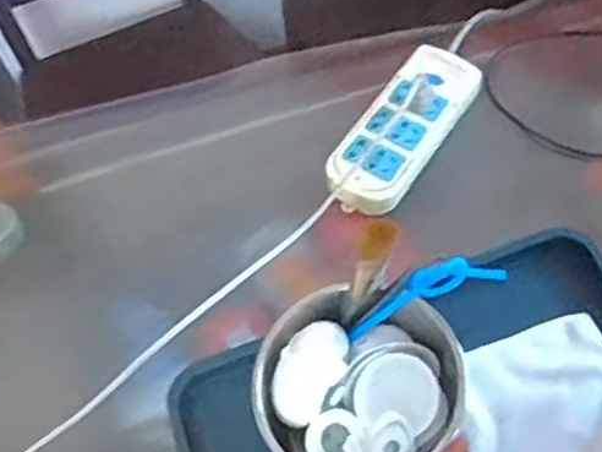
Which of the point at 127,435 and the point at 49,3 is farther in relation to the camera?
the point at 49,3

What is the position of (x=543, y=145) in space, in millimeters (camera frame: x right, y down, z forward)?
(254, -84, 792)

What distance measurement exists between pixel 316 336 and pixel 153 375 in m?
0.24

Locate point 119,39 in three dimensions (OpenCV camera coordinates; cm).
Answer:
(-31.5, -32.7, 140.3)

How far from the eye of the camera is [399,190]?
731 mm

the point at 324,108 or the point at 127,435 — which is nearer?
the point at 127,435

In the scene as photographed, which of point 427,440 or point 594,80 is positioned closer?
point 427,440

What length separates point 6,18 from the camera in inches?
52.06

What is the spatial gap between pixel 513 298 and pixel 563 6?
14.95 inches

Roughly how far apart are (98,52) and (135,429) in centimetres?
83.5

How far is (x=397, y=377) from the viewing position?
0.60 metres

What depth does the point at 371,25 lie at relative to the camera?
160.2cm

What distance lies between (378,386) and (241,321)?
0.25 m

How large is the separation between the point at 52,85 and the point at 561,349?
104.4cm

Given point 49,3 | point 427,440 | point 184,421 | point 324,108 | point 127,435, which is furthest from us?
point 49,3

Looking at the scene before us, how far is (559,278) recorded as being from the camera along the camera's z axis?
67.7cm

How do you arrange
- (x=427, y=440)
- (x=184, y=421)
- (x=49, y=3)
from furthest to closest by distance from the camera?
(x=49, y=3)
(x=184, y=421)
(x=427, y=440)

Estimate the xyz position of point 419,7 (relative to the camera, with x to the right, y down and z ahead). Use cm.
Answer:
(24.2, -44.7, 157.2)

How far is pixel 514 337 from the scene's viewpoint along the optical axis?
2.192 ft

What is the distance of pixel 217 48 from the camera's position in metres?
1.43

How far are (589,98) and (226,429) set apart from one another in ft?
1.85

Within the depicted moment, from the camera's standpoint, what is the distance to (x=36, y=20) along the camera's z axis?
4.943 ft

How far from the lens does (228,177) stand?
0.85 meters
